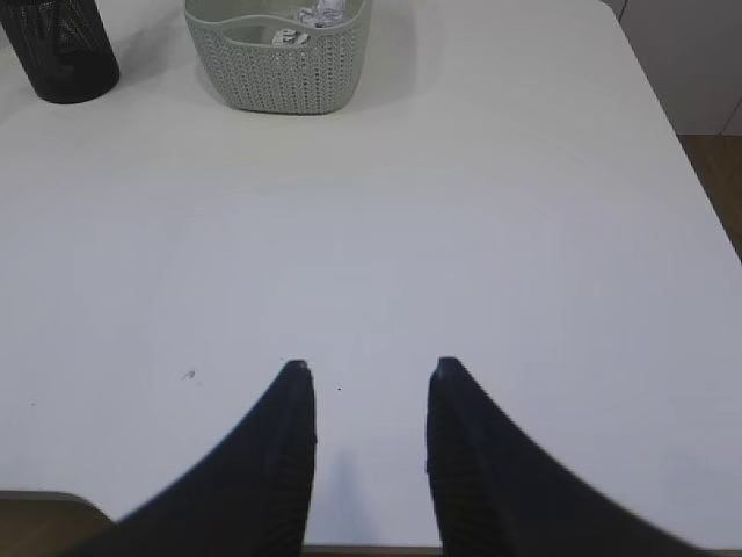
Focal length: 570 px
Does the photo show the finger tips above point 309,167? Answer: nope
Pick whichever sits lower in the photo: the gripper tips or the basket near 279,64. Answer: the gripper tips
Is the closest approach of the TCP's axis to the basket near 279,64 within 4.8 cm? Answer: nope
